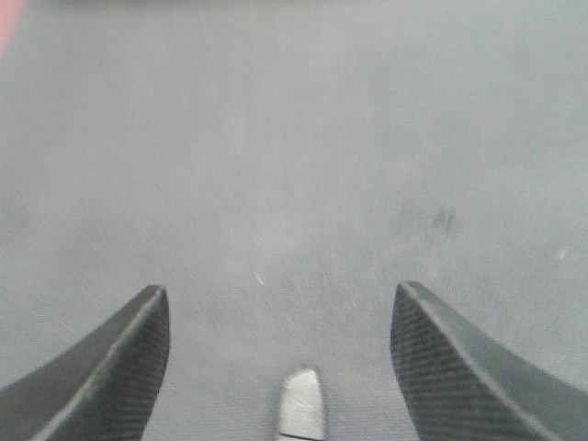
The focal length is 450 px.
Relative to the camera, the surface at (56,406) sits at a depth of 2.7 in.
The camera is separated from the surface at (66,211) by 18.7 in.
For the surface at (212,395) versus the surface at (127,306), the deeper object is the surface at (212,395).
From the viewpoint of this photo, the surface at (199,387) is 14.5 in away.
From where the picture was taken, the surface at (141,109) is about 22.0 in away.
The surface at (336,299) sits 15.9 in from the camera.
